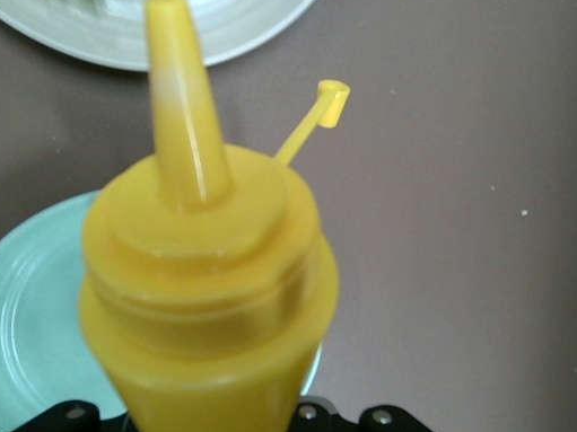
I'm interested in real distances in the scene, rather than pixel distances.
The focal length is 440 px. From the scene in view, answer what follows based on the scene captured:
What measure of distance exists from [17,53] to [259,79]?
11.7 cm

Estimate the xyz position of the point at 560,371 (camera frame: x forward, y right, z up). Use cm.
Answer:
(38.0, 23.5, -13.5)

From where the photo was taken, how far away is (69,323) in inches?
9.50

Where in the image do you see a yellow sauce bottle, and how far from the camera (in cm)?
(207, 319), 11.1 cm

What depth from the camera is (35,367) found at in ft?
0.804

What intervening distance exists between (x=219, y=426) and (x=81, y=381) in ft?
0.671

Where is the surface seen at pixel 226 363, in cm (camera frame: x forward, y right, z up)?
(10.4, -1.5, -3.5)

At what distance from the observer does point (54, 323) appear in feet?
0.787

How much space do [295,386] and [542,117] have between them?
0.267m

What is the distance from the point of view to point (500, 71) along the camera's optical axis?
0.274 meters

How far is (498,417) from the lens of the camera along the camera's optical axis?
377 millimetres

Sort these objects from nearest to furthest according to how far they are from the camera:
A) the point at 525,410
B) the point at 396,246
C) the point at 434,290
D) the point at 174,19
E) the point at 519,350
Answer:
the point at 174,19 < the point at 396,246 < the point at 434,290 < the point at 519,350 < the point at 525,410

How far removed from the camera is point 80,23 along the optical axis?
192 mm

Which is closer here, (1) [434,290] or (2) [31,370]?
(2) [31,370]

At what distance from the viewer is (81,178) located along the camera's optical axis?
0.739 feet

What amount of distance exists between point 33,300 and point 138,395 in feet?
0.559

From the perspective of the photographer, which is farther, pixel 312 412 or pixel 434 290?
pixel 434 290

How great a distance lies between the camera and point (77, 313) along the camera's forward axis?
24.0cm
